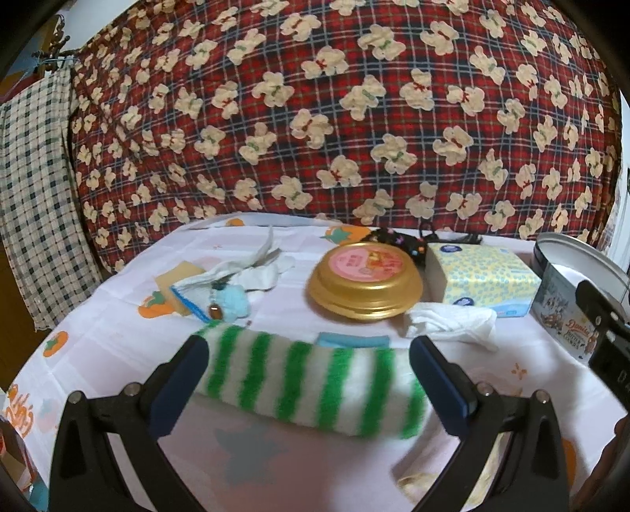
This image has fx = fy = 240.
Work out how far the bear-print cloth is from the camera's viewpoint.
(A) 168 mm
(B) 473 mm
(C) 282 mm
(C) 282 mm
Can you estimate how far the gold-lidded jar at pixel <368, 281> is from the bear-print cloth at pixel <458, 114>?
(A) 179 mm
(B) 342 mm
(B) 342 mm
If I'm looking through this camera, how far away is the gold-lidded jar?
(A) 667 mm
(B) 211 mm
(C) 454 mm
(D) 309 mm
(B) 211 mm
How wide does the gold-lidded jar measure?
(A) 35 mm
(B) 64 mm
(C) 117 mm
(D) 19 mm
(C) 117 mm
